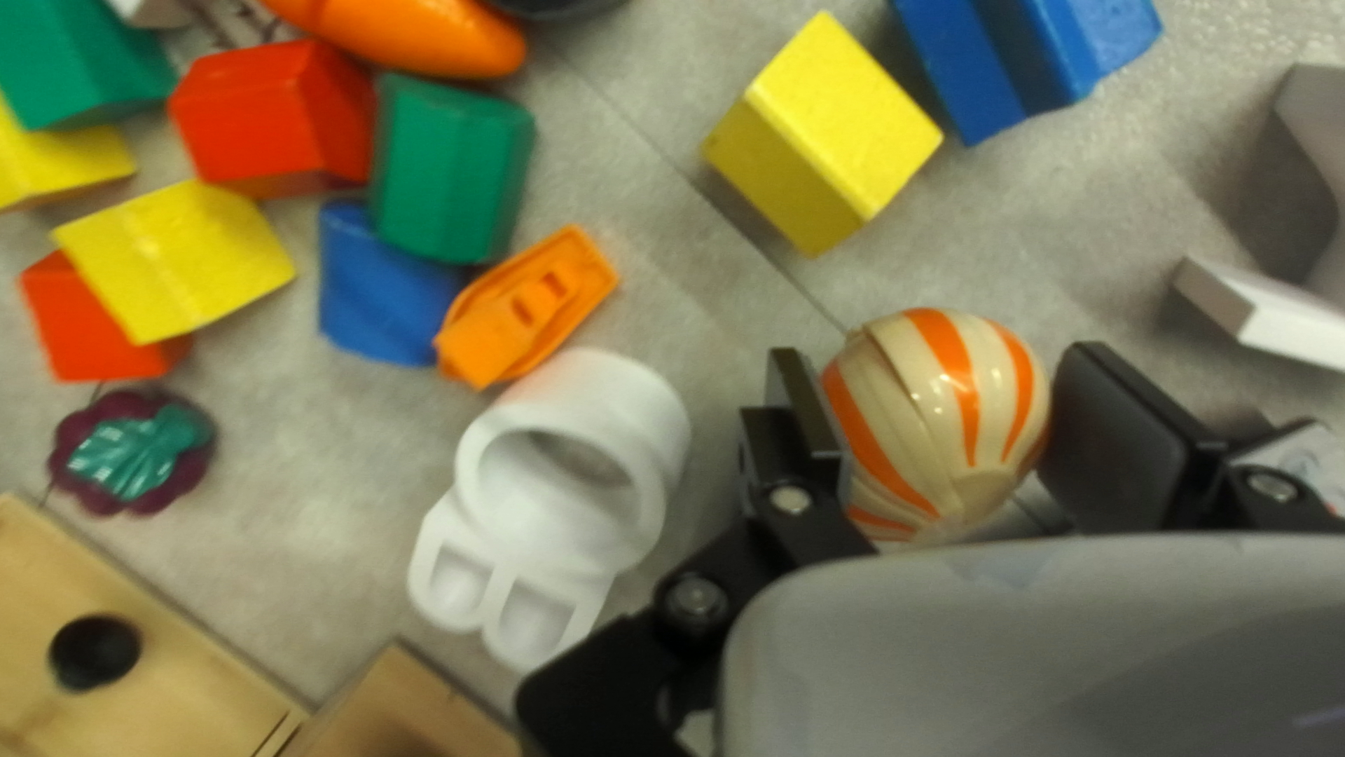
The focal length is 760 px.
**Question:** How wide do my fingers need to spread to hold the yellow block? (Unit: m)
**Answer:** 0.038 metres

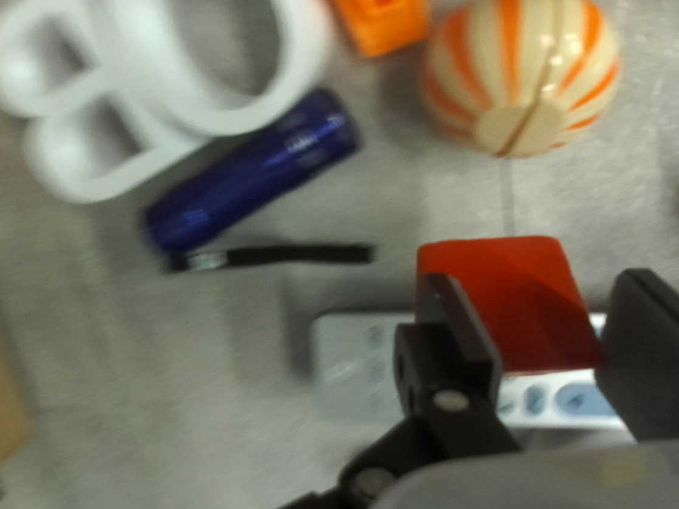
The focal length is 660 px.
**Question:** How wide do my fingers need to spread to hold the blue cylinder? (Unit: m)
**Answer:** 0.021 metres

